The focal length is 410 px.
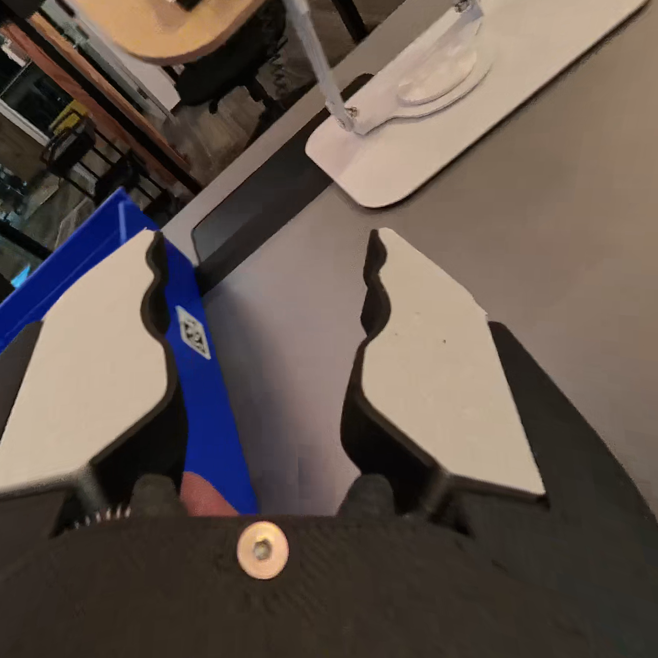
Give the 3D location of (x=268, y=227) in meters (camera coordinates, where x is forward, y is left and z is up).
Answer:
(0.362, 0.057, 0.096)

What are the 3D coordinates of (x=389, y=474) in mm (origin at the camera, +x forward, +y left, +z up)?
(75, -9, -23)

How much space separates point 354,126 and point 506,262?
18.9 centimetres

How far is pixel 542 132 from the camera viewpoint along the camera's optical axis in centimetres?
25.5

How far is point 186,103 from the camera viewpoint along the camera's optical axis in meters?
1.436

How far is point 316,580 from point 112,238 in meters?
0.379

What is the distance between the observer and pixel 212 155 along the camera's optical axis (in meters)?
2.381

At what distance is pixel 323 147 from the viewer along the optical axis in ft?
1.204

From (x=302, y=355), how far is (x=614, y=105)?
22.9cm

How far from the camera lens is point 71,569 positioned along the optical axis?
0.048m

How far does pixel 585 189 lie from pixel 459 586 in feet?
0.758

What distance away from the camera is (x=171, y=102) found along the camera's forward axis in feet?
10.622

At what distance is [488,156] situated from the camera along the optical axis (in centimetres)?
26.8

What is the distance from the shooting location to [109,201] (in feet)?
1.080

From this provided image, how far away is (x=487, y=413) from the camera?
0.077 m

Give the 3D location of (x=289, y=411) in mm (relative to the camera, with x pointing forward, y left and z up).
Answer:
(257, 27, -47)
